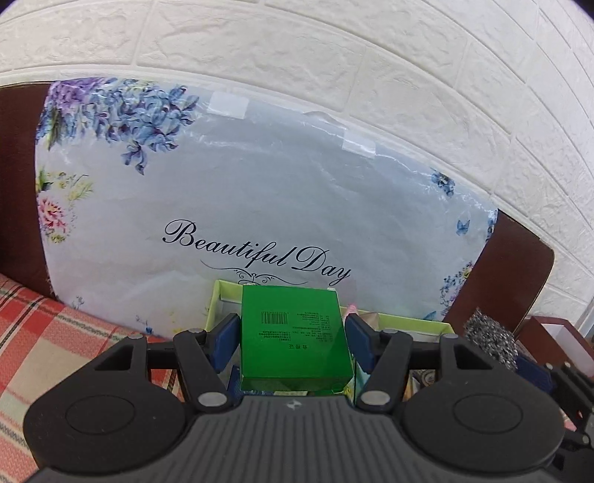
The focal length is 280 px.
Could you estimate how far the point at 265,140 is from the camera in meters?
0.196

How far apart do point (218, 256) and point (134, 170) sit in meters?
0.105

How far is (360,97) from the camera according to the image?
0.674 ft

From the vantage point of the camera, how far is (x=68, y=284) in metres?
0.238

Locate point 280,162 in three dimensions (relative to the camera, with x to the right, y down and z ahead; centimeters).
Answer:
(-1.0, -6.9, 20.4)

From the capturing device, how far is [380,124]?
21.8 centimetres

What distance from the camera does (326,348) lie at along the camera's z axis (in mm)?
135

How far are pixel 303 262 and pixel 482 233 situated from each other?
0.654 feet

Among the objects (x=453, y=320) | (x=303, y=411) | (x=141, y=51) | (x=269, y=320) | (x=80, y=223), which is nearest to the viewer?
(x=303, y=411)

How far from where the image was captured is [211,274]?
0.246m

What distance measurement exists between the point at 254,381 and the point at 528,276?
1.330ft

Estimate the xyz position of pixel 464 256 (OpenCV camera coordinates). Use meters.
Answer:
(0.189, 0.005, 0.263)

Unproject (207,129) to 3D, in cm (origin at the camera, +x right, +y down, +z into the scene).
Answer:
(-6.4, -9.2, 18.7)

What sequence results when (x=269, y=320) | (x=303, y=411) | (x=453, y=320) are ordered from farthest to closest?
(x=453, y=320), (x=269, y=320), (x=303, y=411)

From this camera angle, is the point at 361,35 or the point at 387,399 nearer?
the point at 387,399

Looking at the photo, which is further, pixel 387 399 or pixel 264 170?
pixel 264 170

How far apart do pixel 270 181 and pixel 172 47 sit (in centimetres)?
15.0

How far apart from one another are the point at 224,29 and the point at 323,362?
9.91 inches

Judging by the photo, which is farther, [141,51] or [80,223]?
[80,223]

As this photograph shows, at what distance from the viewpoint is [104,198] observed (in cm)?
19.9

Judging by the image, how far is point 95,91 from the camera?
159 millimetres

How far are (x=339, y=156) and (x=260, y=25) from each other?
0.437ft

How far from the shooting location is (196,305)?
0.864ft
